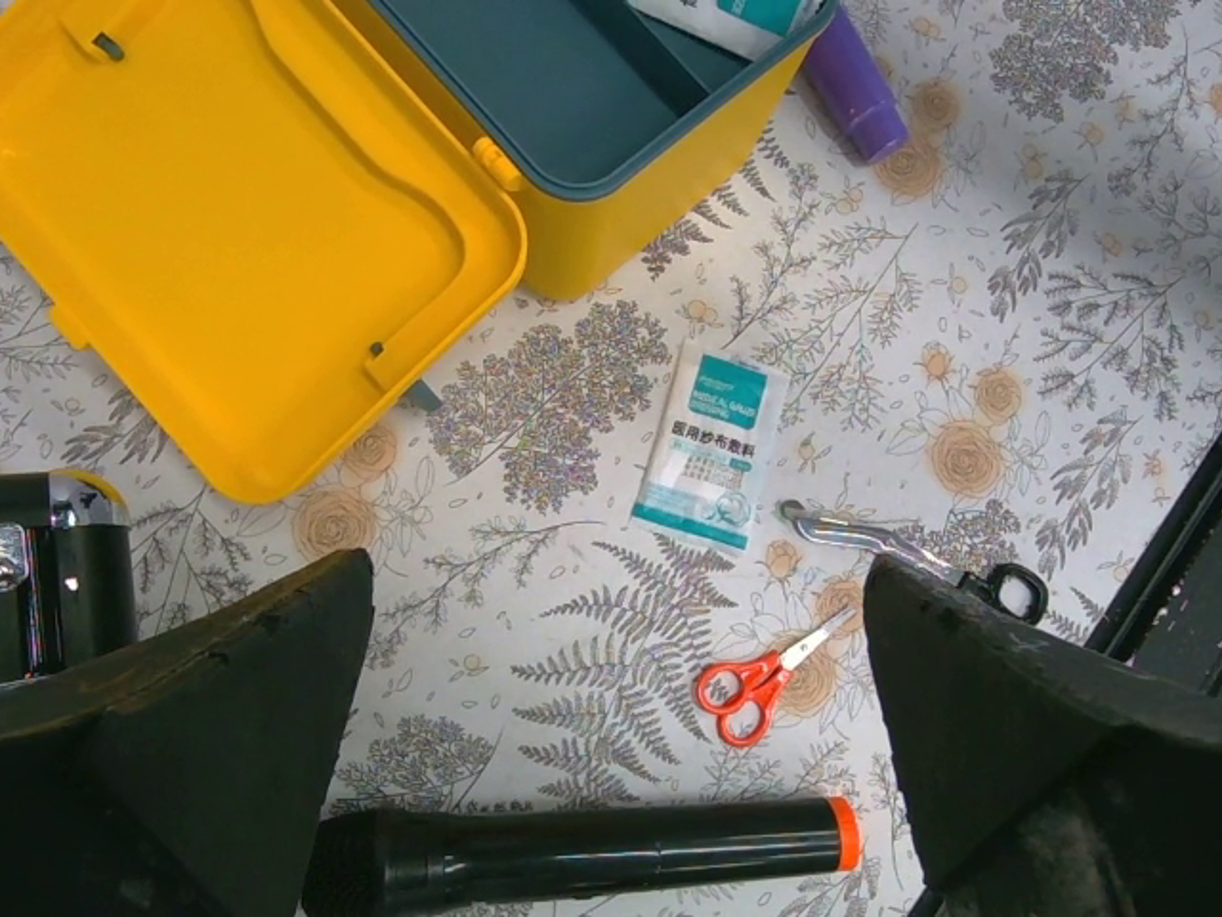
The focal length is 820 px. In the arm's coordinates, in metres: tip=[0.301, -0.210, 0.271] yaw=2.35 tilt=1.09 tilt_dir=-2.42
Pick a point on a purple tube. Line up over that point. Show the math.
Purple tube: at (841, 67)
Where the gripper would land: (557, 615)
Offset right in the picture: about 0.145 m
Offset up in the picture: about 0.289 m
Picture right, in the arm's axes = (cos(yaw), sin(yaw)) = (cos(2.35), sin(2.35)) = (-0.703, 0.711)
Picture up, in the arm's axes = (-sin(yaw), cos(yaw)) = (-0.711, -0.703)
Move = offset right * picture right + offset up * picture up = 0.145 * (-0.703, 0.711) + 0.289 * (-0.711, -0.703) = (-0.307, -0.100) m
Goal = tip + move = (0.301, -0.210) + (-0.307, -0.100) = (-0.006, -0.310) m
Length of the move = sqrt((-0.307)^2 + (-0.100)^2) = 0.323 m
Lined up to begin with (within 0.02 m)? 0.323 >= 0.02, so no
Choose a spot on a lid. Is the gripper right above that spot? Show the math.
Lid: at (256, 224)
Where the gripper would land: (557, 615)
Offset right in the picture: about -0.129 m
Offset up in the picture: about 0.153 m
Picture right, in the arm's axes = (cos(yaw), sin(yaw)) = (cos(2.35), sin(2.35)) = (-0.703, 0.711)
Picture up, in the arm's axes = (-sin(yaw), cos(yaw)) = (-0.711, -0.703)
Move = offset right * picture right + offset up * picture up = -0.129 * (-0.703, 0.711) + 0.153 * (-0.711, -0.703) = (-0.018, -0.199) m
Goal = tip + move = (0.301, -0.210) + (-0.018, -0.199) = (0.283, -0.409) m
Length of the move = sqrt((-0.018)^2 + (-0.199)^2) = 0.200 m
Lined up (within 0.02 m)? 0.200 >= 0.02, so no
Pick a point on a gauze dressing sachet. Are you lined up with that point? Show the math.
Gauze dressing sachet: at (711, 447)
Where the gripper would land: (557, 615)
Offset right in the picture: about 0.076 m
Offset up in the picture: about 0.084 m
Picture right, in the arm's axes = (cos(yaw), sin(yaw)) = (cos(2.35), sin(2.35)) = (-0.703, 0.711)
Picture up, in the arm's axes = (-sin(yaw), cos(yaw)) = (-0.711, -0.703)
Move = offset right * picture right + offset up * picture up = 0.076 * (-0.703, 0.711) + 0.084 * (-0.711, -0.703) = (-0.113, -0.005) m
Goal = tip + move = (0.301, -0.210) + (-0.113, -0.005) = (0.188, -0.215) m
Length of the move = sqrt((-0.113)^2 + (-0.005)^2) = 0.113 m
Lined up (within 0.02 m)? 0.113 >= 0.02, so no
